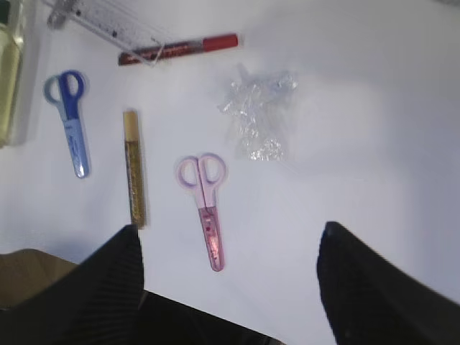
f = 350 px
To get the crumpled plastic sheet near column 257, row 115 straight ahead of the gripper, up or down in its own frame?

Down.

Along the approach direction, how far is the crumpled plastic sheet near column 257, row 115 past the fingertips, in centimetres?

23.4 cm.

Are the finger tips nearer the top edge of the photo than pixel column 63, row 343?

Yes.

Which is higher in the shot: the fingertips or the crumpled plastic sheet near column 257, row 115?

The crumpled plastic sheet near column 257, row 115.

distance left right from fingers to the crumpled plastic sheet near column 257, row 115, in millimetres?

34 mm to the right.

